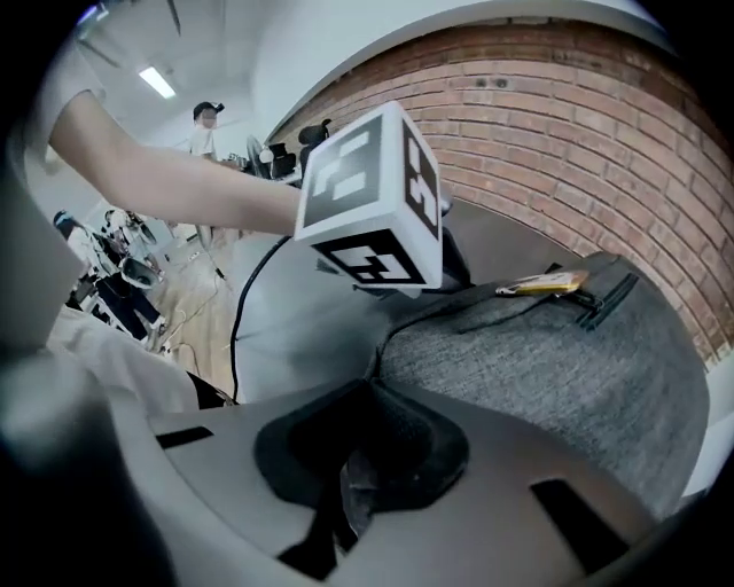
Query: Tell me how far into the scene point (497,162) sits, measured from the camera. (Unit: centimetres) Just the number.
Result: 40.7
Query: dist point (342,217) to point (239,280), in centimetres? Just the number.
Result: 39.4
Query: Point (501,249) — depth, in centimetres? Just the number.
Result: 34.2
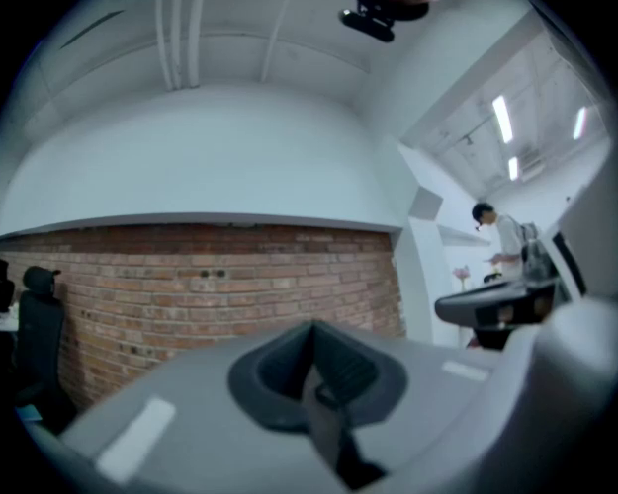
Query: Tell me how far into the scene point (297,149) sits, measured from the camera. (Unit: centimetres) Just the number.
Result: 78.2
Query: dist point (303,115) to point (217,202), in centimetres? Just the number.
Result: 101.5
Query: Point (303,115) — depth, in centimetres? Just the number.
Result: 95.3
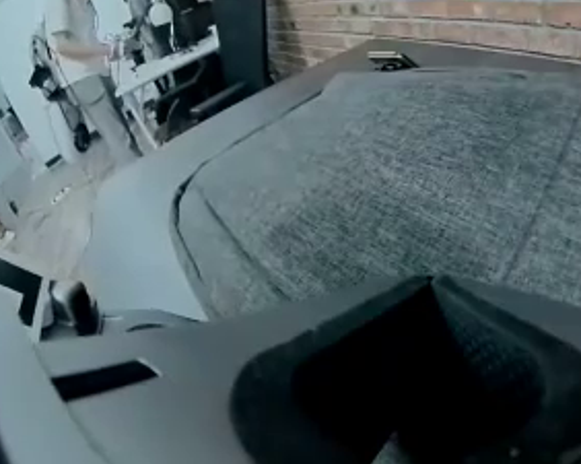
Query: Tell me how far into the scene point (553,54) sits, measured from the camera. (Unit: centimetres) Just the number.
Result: 35.0
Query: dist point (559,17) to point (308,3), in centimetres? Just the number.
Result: 95.1
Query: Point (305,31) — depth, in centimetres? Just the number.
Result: 113.9
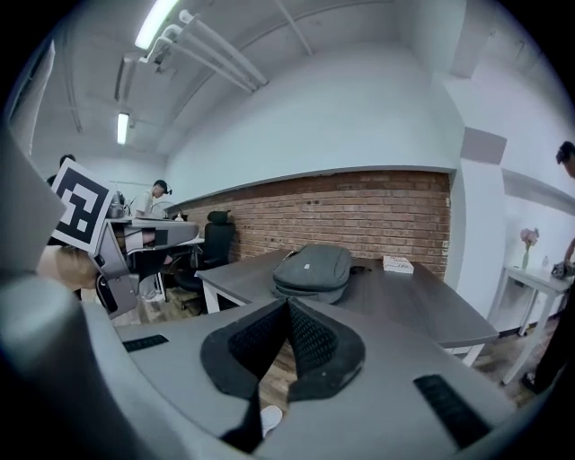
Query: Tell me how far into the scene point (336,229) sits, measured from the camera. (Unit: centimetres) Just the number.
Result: 105.4
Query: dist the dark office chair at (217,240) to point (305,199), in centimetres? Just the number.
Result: 113.0
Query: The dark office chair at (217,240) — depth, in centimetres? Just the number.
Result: 153.5
